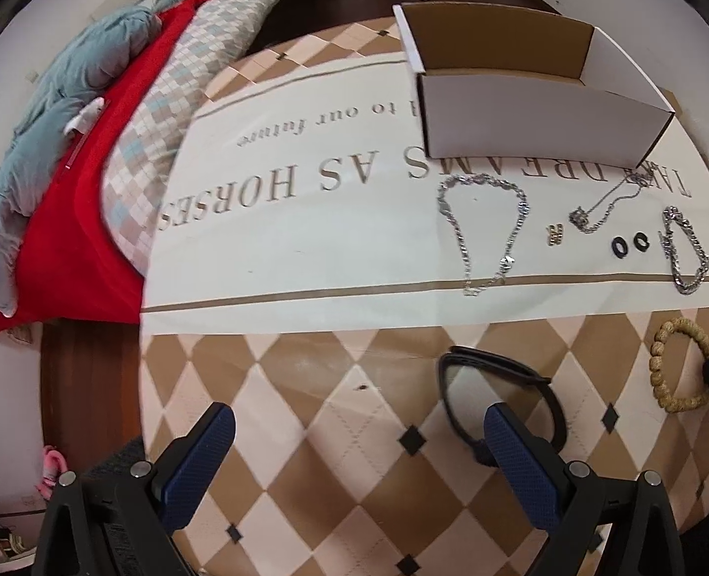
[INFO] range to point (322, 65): 9.9 in
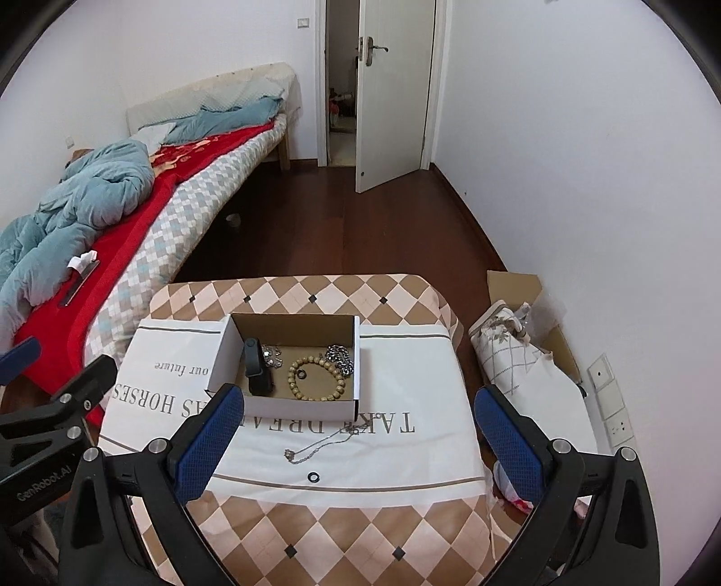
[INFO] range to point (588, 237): 23.7 in
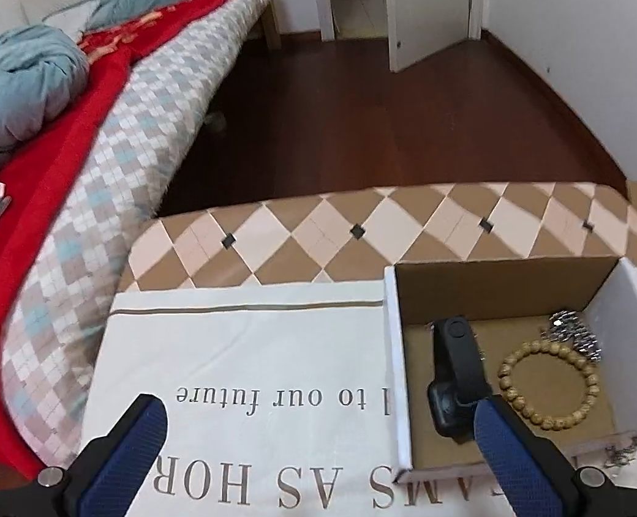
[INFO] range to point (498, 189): 14.0 in
